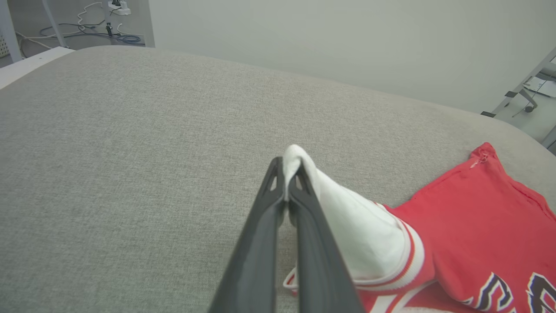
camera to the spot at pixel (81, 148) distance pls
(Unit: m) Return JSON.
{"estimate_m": 0.196}
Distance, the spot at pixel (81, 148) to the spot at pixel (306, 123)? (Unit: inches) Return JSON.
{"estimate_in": 9.8}
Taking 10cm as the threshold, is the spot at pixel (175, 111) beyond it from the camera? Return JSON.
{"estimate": true}
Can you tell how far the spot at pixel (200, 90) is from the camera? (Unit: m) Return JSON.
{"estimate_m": 0.297}
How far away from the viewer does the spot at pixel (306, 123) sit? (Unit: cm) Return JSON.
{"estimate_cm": 28.8}
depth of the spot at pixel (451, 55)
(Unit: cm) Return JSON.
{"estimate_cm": 61.6}
